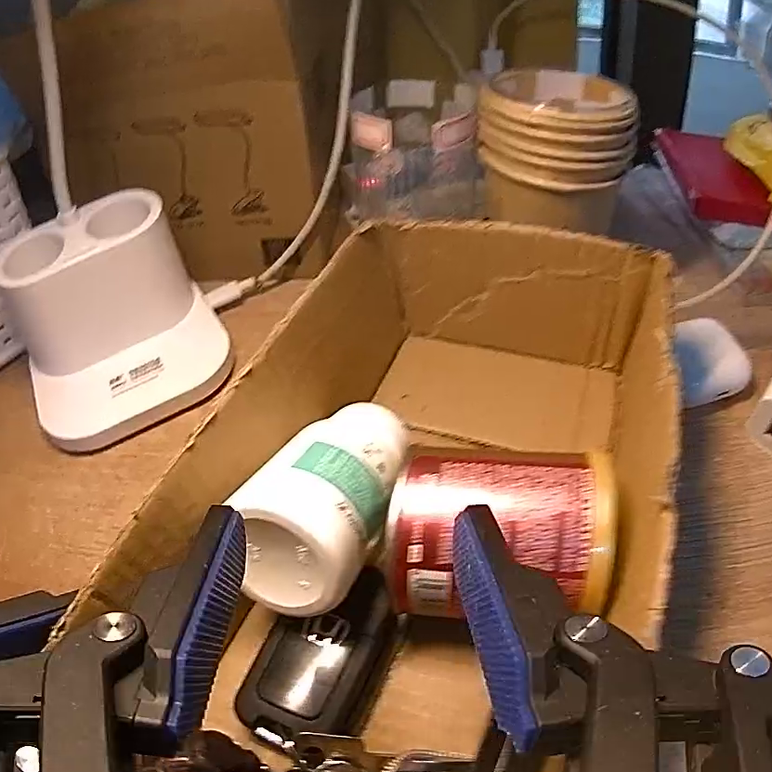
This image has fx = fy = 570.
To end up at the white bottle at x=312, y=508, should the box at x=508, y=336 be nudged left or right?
left

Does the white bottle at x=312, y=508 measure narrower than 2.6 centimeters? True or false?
false

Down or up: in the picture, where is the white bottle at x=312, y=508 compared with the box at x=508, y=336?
down

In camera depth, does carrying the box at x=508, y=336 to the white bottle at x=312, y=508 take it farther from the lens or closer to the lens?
closer

